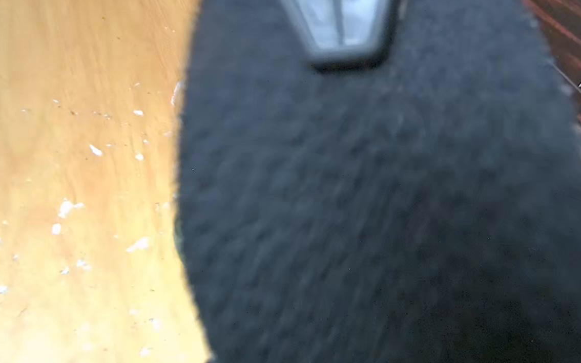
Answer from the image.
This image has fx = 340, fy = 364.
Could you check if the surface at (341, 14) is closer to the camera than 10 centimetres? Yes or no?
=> yes
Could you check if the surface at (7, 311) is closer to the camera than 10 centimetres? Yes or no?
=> no
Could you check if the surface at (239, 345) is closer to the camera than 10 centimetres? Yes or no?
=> yes
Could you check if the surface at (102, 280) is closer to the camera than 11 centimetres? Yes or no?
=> no
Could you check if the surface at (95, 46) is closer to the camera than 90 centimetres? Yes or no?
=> yes
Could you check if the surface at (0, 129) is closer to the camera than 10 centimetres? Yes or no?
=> no
